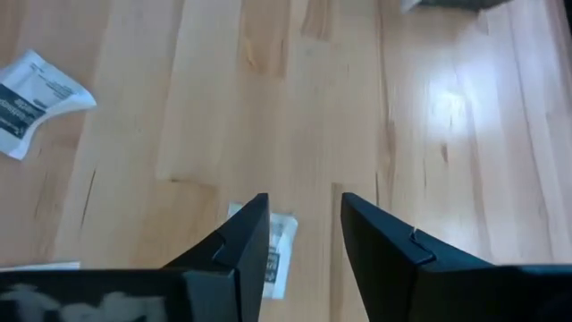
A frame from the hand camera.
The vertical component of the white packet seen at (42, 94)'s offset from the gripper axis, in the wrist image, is 0.032 m up.
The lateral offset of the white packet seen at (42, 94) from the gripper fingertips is 0.157 m left.
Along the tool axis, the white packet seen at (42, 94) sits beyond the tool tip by 0.080 m.
